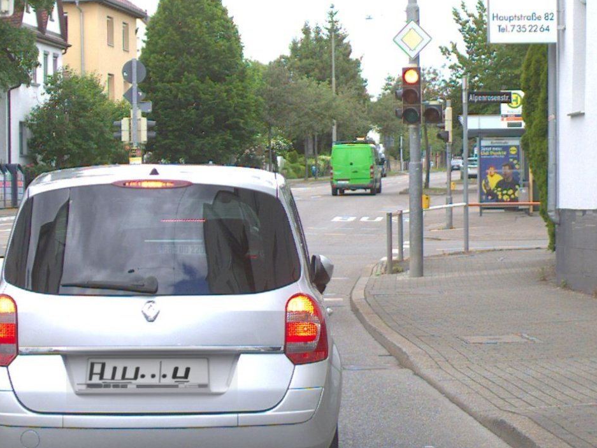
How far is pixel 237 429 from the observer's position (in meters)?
9.08

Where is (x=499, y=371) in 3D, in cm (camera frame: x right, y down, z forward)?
(151, 110, 1639)

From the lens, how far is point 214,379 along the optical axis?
913 cm

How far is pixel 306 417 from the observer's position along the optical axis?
30.0 feet

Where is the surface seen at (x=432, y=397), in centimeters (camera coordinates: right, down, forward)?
(93, 120, 1514)

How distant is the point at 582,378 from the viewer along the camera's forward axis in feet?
50.8

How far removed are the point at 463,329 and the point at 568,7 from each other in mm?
6801

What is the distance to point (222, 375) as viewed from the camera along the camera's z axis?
9.21m

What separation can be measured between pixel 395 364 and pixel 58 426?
29.4 ft

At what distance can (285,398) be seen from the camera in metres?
9.12

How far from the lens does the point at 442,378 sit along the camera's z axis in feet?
53.2

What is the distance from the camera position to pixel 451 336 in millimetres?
19136

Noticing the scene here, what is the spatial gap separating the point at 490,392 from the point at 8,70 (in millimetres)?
64864

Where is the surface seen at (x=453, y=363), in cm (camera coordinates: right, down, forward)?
(121, 108, 1706)

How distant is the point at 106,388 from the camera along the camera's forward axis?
9092 millimetres

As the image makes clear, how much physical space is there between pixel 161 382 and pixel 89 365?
1.01 feet
